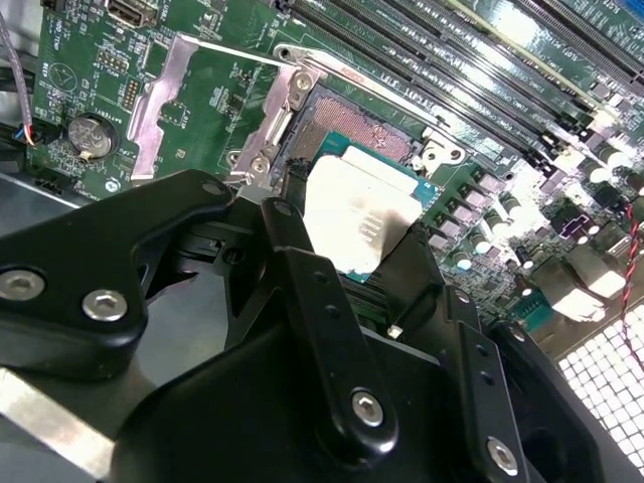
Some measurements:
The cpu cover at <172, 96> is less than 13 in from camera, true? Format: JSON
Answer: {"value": true}
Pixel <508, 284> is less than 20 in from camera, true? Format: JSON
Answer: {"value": true}
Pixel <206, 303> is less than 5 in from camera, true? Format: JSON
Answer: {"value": false}
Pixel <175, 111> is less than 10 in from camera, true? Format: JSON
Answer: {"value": true}
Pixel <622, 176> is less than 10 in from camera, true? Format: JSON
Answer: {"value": true}
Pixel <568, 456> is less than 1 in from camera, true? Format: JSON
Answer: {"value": false}
